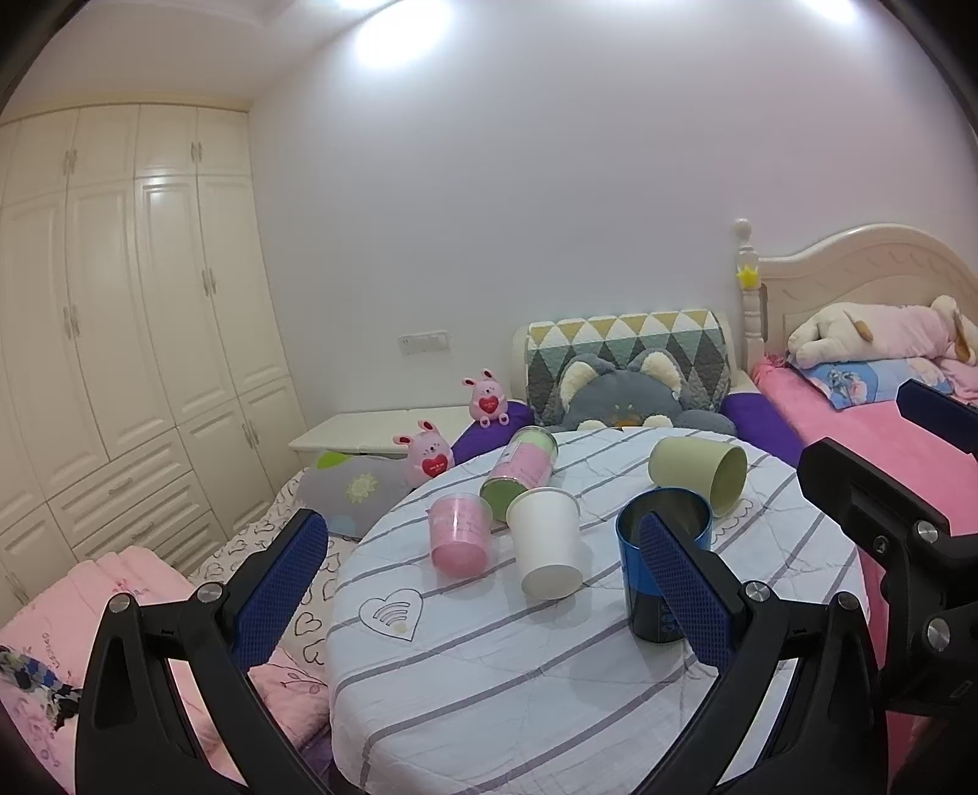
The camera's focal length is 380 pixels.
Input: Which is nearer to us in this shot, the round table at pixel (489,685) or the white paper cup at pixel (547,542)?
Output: The round table is closer.
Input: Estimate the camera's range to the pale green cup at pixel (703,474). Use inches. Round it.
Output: It's about 13 in away.
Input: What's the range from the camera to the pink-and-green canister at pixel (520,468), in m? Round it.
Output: The camera is 0.42 m from the pink-and-green canister at pixel (520,468).
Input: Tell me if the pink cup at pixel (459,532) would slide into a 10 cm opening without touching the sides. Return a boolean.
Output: True
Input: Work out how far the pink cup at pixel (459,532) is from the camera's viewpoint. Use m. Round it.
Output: Estimated at 0.34 m.
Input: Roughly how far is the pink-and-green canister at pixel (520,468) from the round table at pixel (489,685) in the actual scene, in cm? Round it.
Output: Straight line: 24 cm.
